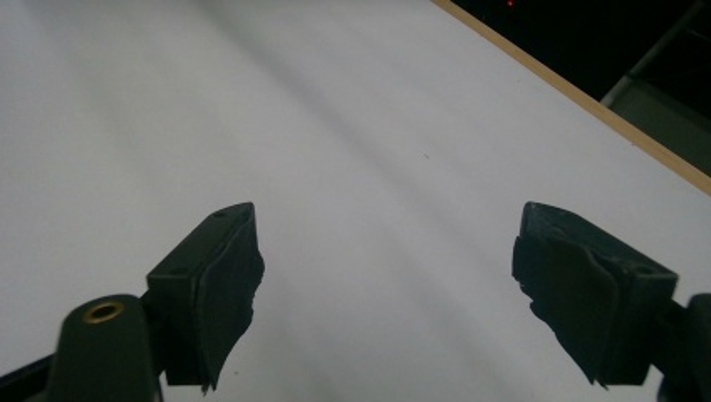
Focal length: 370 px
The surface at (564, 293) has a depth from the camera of 0.078 meters.
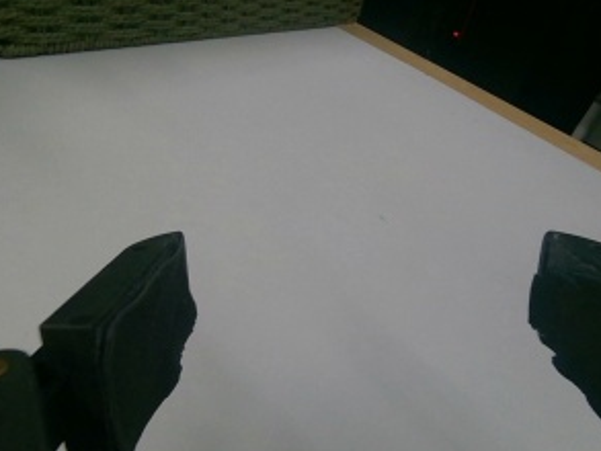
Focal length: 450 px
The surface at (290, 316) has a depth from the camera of 0.193 meters.
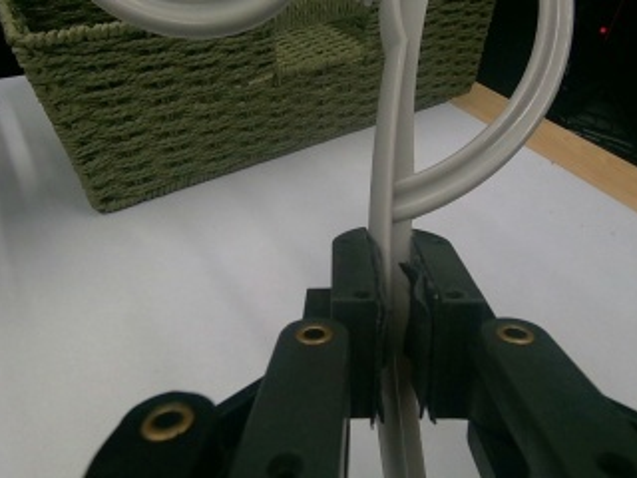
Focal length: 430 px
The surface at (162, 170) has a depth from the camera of 0.318 meters.
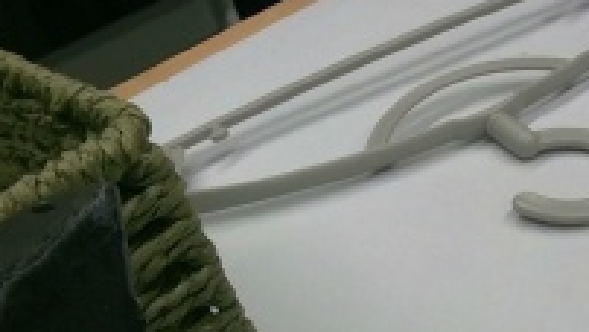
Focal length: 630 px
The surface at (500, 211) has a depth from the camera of 0.249 meters.
